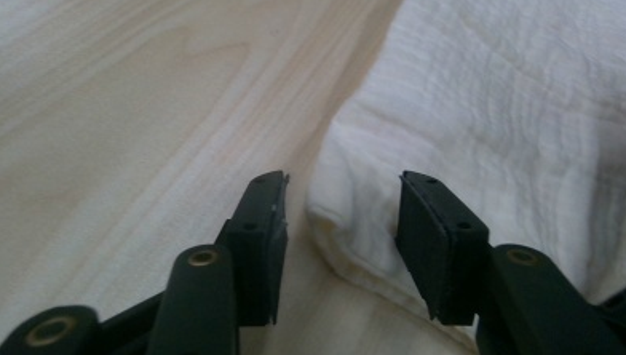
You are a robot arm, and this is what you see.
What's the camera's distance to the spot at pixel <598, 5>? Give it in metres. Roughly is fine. 0.22 metres
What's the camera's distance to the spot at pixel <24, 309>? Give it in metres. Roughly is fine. 0.09 metres
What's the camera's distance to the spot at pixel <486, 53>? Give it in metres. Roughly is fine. 0.17 metres
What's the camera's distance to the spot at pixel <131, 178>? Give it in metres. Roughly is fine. 0.11 metres
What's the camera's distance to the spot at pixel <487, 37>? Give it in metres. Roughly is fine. 0.17 metres
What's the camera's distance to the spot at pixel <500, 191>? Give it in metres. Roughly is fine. 0.14 metres
